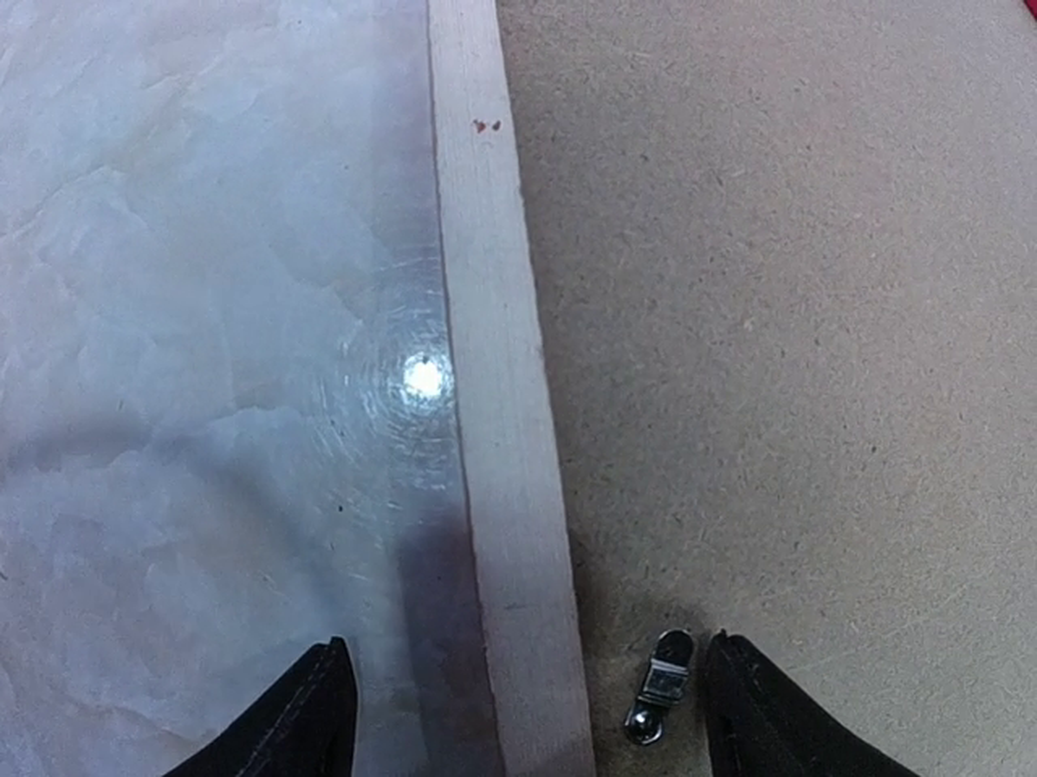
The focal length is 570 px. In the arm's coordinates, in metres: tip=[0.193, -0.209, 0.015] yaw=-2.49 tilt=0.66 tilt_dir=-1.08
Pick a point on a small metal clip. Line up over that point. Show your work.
Small metal clip: pixel (661, 687)
Spot straight below the gripper: (523, 664)
Offset right in the picture ≈ 0.026 m
Offset up in the picture ≈ -0.004 m
Picture right, in the arm's axes = (cos(yaw), sin(yaw)) = (cos(-2.49), sin(-2.49)) = (-0.795, -0.606)
Picture up, in the arm's axes = (-sin(yaw), cos(yaw)) = (0.606, -0.795)
Move = offset right × picture right + offset up × picture up = 0.026 × (-0.795, -0.606) + (-0.004) × (0.606, -0.795) = (-0.023, -0.013) m
Goal = tip + move = (0.193, -0.209) + (-0.023, -0.013) = (0.170, -0.222) m
Length of the move = √((-0.023)² + (-0.013)²) = 0.026 m
Lined up before moving (within 0.02 m)? 0.026 ≥ 0.02, so no
